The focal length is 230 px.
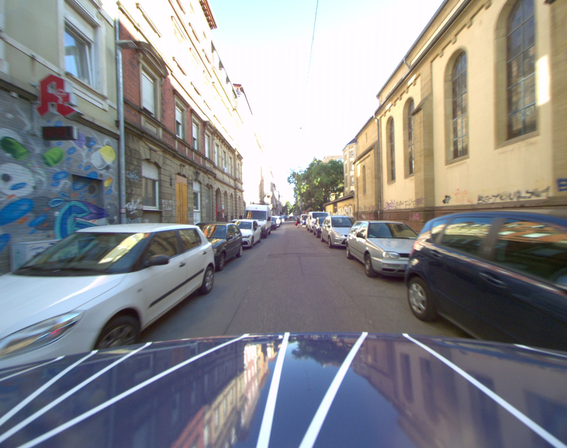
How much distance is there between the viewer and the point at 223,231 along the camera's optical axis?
7.97 metres

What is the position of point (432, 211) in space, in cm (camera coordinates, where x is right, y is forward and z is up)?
(683, 1039, 57)

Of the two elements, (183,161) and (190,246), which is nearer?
(190,246)

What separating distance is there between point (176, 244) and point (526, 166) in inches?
364

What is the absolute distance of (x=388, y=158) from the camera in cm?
1545

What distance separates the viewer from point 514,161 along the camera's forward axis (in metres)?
6.68

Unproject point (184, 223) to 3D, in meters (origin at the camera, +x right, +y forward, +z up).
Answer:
(-5.36, 12.60, 0.04)

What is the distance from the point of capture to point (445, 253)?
2999mm

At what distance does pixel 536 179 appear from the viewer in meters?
6.08

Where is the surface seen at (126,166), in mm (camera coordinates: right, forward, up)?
(-5435, 8045, 2006)

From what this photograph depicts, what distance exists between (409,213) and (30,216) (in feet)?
48.1

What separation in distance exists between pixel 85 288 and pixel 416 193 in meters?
12.5

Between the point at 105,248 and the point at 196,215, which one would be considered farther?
the point at 196,215

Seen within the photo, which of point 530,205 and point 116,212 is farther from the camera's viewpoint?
point 116,212

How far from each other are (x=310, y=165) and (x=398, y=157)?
36964mm

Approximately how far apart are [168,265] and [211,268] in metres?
1.75

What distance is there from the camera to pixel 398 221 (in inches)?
549

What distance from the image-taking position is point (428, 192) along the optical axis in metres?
10.4

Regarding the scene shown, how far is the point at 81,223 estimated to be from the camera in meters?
6.64

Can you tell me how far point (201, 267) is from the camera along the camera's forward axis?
4542mm

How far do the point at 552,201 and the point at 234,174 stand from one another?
22.3 metres

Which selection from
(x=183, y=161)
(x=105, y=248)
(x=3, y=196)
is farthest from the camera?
(x=183, y=161)

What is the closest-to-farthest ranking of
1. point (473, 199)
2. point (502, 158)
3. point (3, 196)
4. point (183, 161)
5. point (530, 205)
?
1. point (3, 196)
2. point (530, 205)
3. point (502, 158)
4. point (473, 199)
5. point (183, 161)
